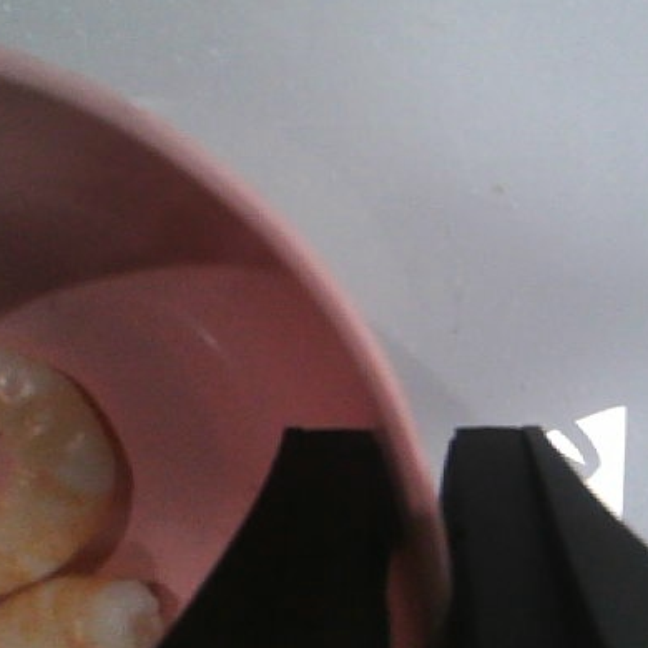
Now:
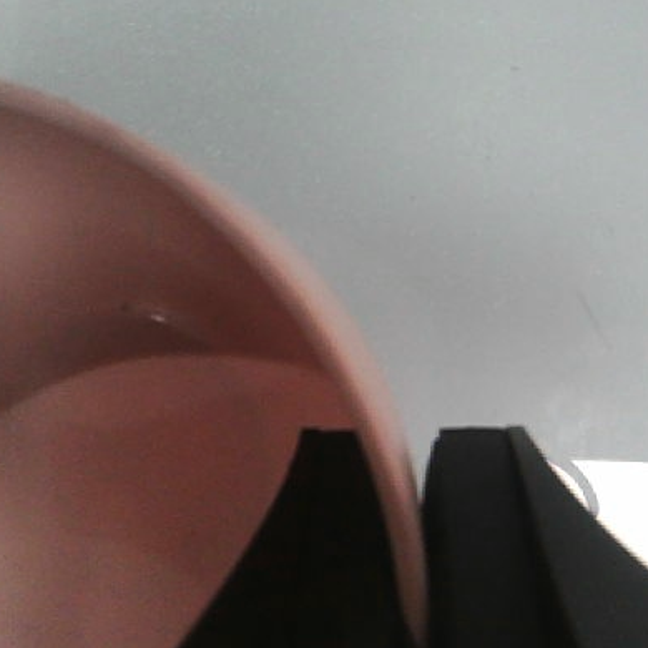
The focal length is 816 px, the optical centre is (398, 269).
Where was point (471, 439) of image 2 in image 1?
on the gripper
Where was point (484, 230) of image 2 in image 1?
[426, 423]
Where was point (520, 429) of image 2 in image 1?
on the gripper
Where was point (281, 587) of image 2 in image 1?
on the gripper
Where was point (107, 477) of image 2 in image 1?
out of view
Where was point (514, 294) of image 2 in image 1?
hidden
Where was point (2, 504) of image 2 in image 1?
out of view
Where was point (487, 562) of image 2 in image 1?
on the gripper
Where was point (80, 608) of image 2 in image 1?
out of view
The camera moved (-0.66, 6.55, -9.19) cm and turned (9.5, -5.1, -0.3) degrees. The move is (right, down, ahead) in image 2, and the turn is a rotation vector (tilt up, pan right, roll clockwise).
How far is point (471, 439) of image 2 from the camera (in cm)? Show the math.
Match in image 1: it moves with the camera, so can't triangulate
Depth by eye ≈ 10.8 cm
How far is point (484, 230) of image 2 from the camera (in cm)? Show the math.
Match in image 1: (426, 423)
Lens distortion: small
Without the rotation = (426, 423) rotated by (-9.5, 5.1, 0.3) degrees = (501, 571)
Parallax in y = 571 − 230 = 341 px
Pixels from centre = 571 − 269 = 302 px
Depth = (focal length × move down − pixels from centre × move ahead) / parallax = (816 × 6.55 − 302 × (-9.19)) / 341 = (5344.8 − (-2775.38)) / 341 = 8120.18 / 341 = 23.8 cm
